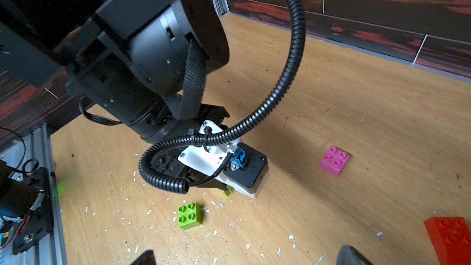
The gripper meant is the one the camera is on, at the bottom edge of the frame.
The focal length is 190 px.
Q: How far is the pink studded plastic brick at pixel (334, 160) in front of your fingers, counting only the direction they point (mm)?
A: 194 millimeters.
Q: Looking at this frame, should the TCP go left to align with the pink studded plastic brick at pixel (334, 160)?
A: No.
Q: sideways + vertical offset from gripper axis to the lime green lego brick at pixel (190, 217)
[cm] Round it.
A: Left: 9 centimeters, down: 14 centimeters.
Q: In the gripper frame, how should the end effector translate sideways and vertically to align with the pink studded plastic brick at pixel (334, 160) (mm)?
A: Right: 139 millimeters, down: 57 millimeters.
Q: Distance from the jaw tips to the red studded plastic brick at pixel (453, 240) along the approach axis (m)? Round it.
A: 0.08 meters.
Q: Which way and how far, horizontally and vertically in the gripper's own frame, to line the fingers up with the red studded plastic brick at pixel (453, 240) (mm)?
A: Right: 231 millimeters, down: 89 millimeters.
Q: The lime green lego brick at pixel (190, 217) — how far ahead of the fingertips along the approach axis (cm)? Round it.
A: 16 centimeters.
